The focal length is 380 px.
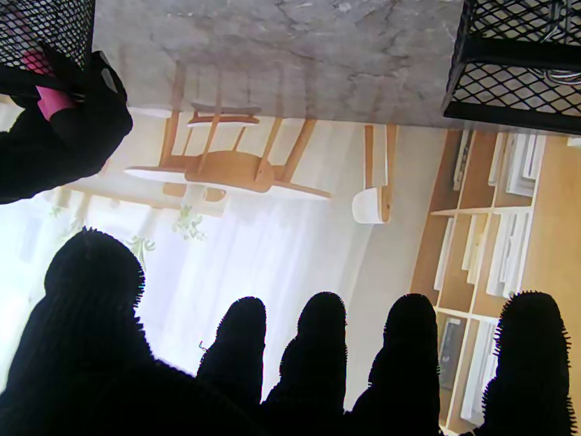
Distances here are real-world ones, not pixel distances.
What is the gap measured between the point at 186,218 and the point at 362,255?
28.8cm

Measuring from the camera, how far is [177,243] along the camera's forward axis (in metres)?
0.60

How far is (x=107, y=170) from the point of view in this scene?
0.75 meters

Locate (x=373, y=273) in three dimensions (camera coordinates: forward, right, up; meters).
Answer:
(0.461, 0.103, -0.068)

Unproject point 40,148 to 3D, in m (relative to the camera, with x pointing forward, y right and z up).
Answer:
(0.236, -0.150, 0.041)

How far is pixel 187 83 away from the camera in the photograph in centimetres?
50.9

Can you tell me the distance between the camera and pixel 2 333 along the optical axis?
726mm

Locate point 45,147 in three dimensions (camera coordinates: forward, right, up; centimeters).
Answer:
(23.7, -14.8, 4.2)

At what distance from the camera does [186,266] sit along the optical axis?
22.68 inches

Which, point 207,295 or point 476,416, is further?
point 207,295

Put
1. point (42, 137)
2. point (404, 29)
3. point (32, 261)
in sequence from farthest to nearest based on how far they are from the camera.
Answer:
point (32, 261)
point (404, 29)
point (42, 137)

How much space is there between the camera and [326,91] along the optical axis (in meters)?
0.43

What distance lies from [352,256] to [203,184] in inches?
10.66

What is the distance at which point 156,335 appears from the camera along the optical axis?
1.859 ft

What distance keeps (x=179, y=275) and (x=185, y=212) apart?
0.10 meters

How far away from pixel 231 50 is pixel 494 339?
396mm

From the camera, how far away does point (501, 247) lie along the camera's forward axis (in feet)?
1.36

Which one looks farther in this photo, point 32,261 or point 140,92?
point 32,261

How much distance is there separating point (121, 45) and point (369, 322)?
0.41 metres

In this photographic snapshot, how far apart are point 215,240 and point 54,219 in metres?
0.41

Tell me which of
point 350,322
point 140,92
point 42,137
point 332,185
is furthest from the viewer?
point 140,92

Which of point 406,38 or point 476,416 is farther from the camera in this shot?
point 476,416

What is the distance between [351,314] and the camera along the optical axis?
457 millimetres
